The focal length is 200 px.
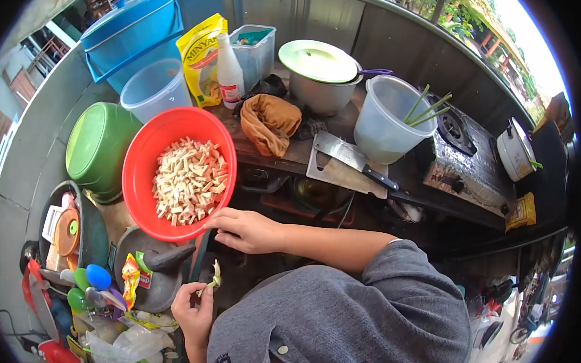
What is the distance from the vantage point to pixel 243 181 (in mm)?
1031

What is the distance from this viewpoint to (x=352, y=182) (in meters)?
0.527

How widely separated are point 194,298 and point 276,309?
0.490 feet

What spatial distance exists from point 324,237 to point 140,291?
0.504 metres

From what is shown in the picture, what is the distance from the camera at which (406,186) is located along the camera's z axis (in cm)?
54.1

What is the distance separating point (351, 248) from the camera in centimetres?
30.6

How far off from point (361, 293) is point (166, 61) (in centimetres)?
76.1

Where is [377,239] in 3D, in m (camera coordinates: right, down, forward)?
(0.153, 0.097, 0.313)

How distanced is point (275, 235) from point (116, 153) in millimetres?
521

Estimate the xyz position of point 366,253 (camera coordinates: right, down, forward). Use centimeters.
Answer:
(12.6, 11.6, 29.8)

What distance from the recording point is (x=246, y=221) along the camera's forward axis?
1.013ft

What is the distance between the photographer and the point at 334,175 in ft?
1.730

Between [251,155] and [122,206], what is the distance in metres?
0.468

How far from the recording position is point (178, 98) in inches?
17.66

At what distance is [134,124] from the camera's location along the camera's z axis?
1.606ft

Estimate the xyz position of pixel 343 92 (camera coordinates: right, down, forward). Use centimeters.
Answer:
(16.5, -27.1, 55.2)

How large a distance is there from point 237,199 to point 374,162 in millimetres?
917

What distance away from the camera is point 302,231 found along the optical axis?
1.083ft
